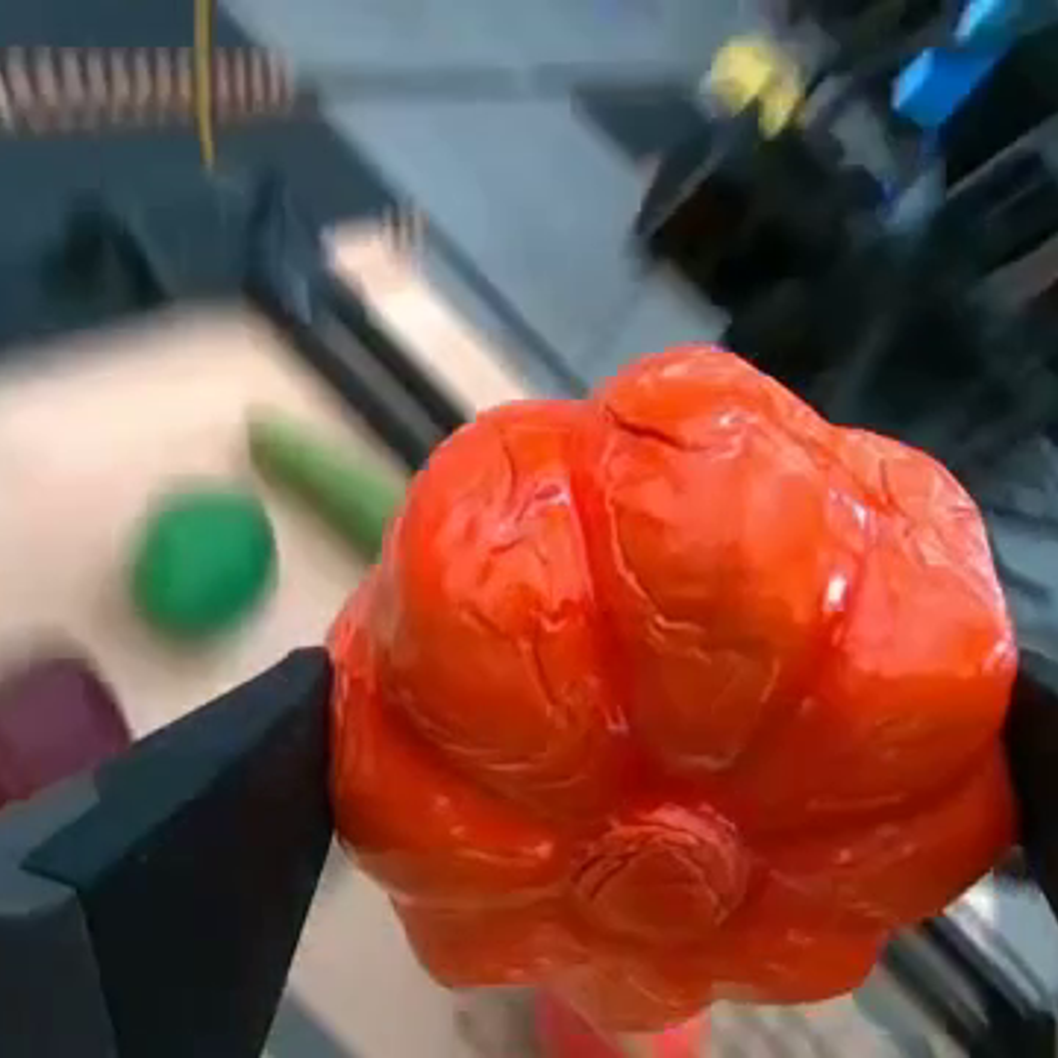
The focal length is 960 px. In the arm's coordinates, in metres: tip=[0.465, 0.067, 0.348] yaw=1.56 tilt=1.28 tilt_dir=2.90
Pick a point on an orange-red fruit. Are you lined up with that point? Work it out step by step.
Orange-red fruit: at (677, 683)
Spot straight below the gripper: (665, 703)
Offset right in the picture: about -0.017 m
Offset up in the picture: about -0.018 m (as if seen from straight overhead; perspective puts the point's pixel above the landing spot)
Picture right, in the arm's axes = (cos(yaw), sin(yaw)) = (cos(1.56), sin(1.56)) = (0.011, 1.000)
Picture up, in the arm's axes = (-sin(yaw), cos(yaw)) = (-1.000, 0.011)
Move = offset right * picture right + offset up * picture up = -0.017 * (0.011, 1.000) + (-0.018) * (-1.000, 0.011) = (0.018, -0.017) m
New position = tip + move = (0.465, 0.067) + (0.018, -0.017) = (0.483, 0.050) m
Distance to move = sqrt(0.018^2 + (-0.017)^2) = 0.025 m
Lined up (within 0.02 m)? 0.025 >= 0.02, so no
